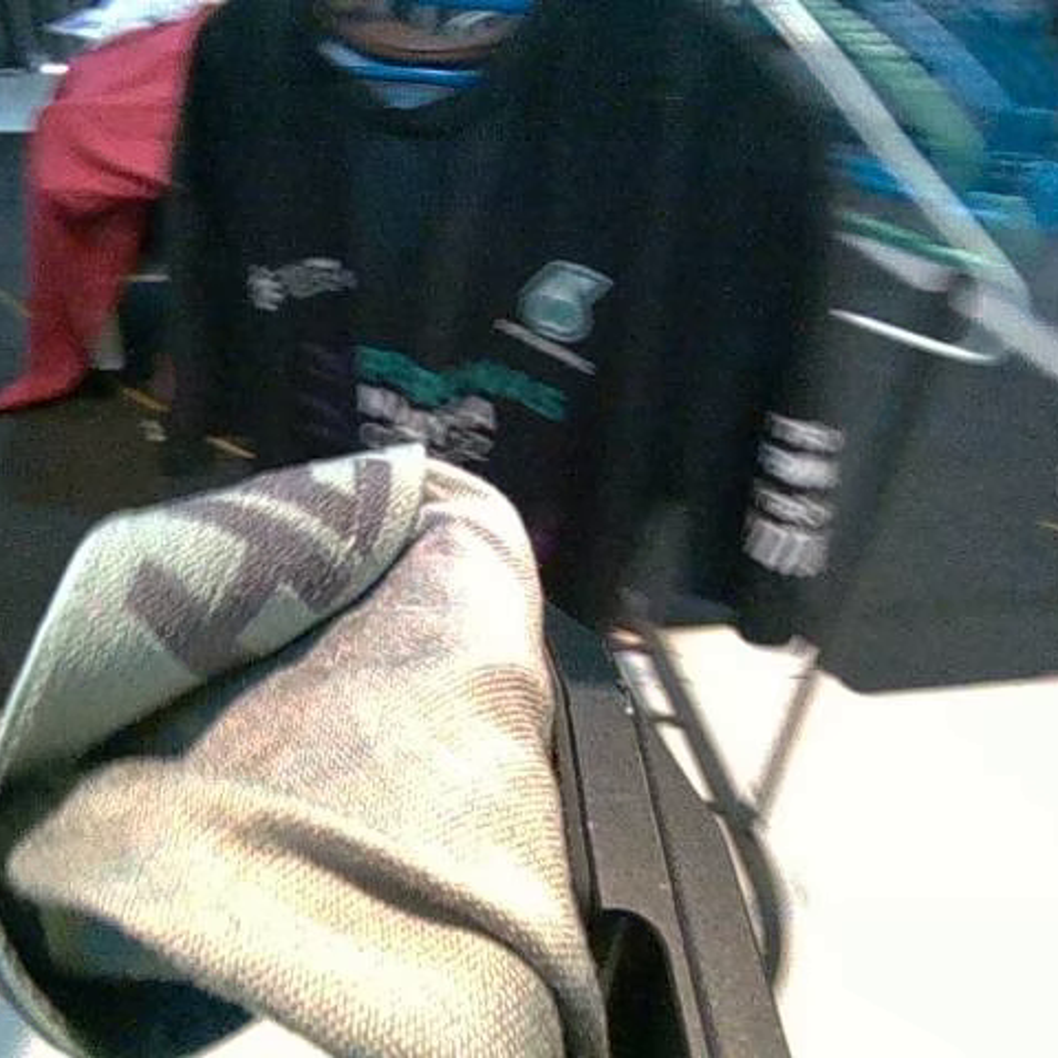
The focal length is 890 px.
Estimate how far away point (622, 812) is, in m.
0.074
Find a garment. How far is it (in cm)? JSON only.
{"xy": [587, 320], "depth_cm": 49.0}
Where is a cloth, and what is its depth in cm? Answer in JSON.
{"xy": [258, 783], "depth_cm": 6.8}
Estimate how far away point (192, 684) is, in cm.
7.3
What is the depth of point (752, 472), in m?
0.470
